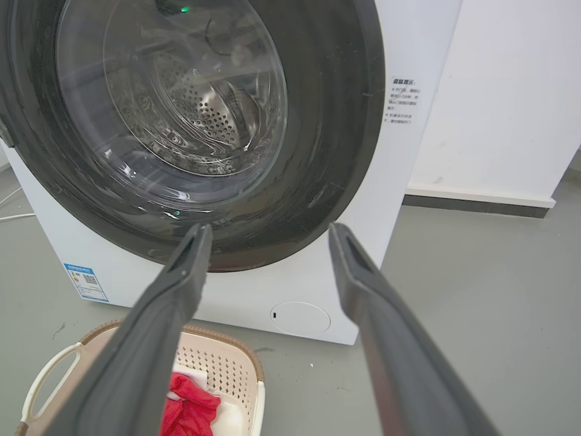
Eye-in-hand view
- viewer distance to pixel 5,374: 53.3 cm.
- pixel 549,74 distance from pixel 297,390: 99.3 cm.
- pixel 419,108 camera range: 33.4 cm.
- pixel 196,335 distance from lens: 48.0 cm.
